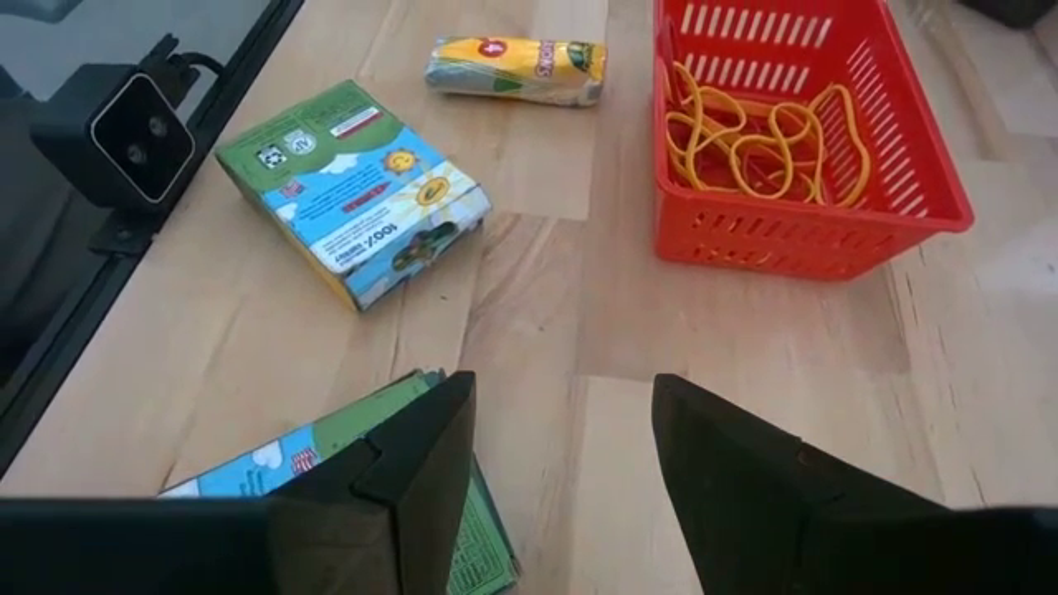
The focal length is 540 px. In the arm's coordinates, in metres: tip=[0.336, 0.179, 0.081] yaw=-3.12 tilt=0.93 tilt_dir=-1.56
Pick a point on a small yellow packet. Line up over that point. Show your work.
Small yellow packet: pixel (538, 71)
Where the gripper would land: (548, 500)
Error right in the picture ≈ -0.002 m
Error up in the picture ≈ 0.209 m
Picture right, in the arm's axes = (cos(yaw), sin(yaw)) = (cos(-3.12), sin(-3.12)) = (-1.000, -0.022)
Picture up, in the arm's axes = (-sin(yaw), cos(yaw)) = (0.022, -1.000)
Move = error right × picture right + error up × picture up = -0.002 × (-1.000, -0.022) + 0.209 × (0.022, -1.000) = (0.007, -0.209) m
New position = tip + move = (0.336, 0.179) + (0.007, -0.209) = (0.343, -0.030) m
Length of the move = √(0.007² + (-0.209)²) = 0.209 m
Lined up before moving (within 0.02 m)? 0.209 ≥ 0.02, so no
